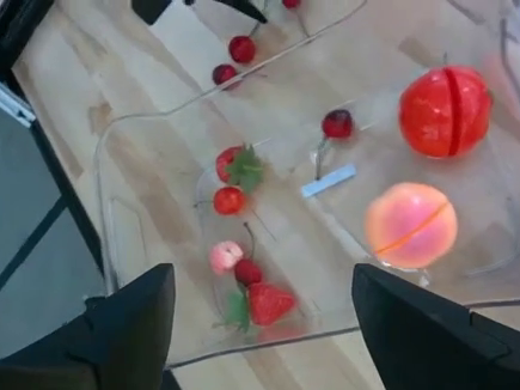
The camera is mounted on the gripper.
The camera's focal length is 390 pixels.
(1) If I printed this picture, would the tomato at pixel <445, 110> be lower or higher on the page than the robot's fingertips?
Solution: higher
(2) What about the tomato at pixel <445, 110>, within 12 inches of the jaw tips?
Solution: yes
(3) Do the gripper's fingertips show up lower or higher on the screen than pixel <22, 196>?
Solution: lower
